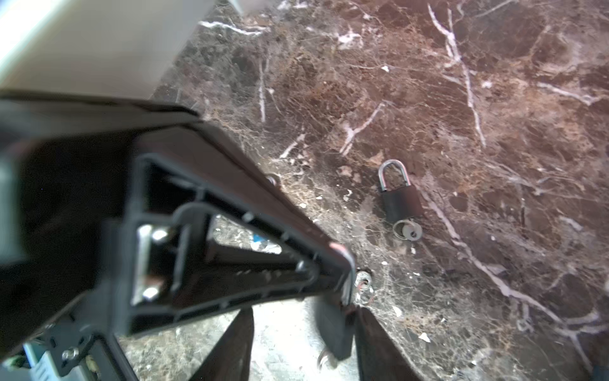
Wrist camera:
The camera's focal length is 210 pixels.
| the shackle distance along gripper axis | 146 millimeters |
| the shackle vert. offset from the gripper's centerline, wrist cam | 20 millimeters up |
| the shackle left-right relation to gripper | right |
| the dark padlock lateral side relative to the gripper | right |
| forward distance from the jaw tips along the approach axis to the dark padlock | 118 millimeters |
